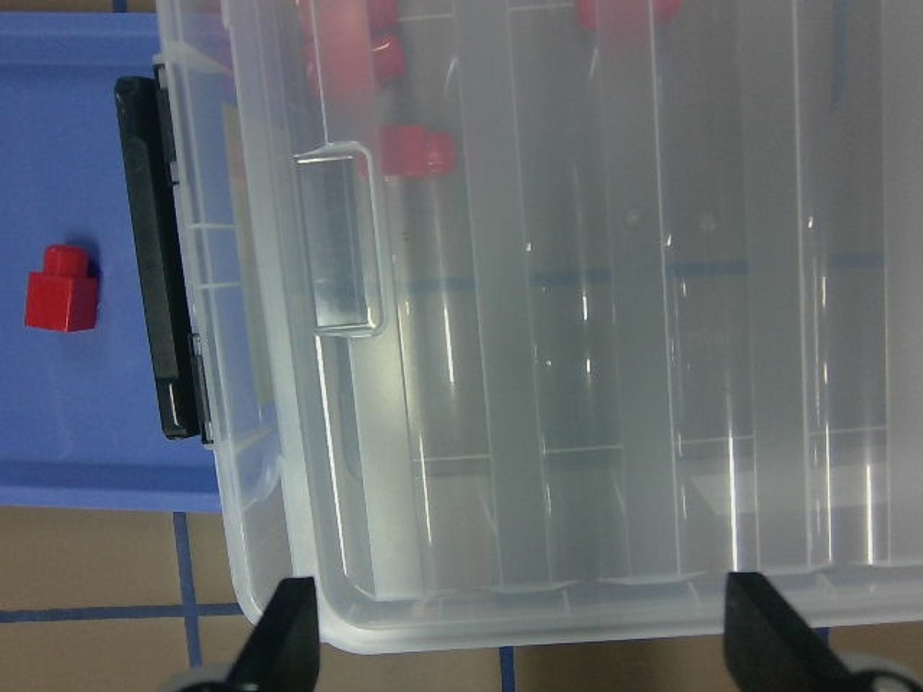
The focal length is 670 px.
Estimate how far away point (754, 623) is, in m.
0.129
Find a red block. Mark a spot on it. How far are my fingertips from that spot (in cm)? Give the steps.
Where the fingertips would meet: pixel (517, 588), depth: about 16.0 cm
Red block: pixel (61, 291), depth: about 45.0 cm
Ahead = object depth - fingertip depth = 45.0 - 16.0 = 29.0 cm
Right of the fingertips: about -28.5 cm
Down from the fingertips: about -9.6 cm
Straight-line distance = sqrt(ahead^2 + right^2 + down^2) = sqrt(29.0^2 + (-28.5)^2 + (-9.6)^2) = 41.8 cm
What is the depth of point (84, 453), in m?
0.496
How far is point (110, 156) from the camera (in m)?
0.468
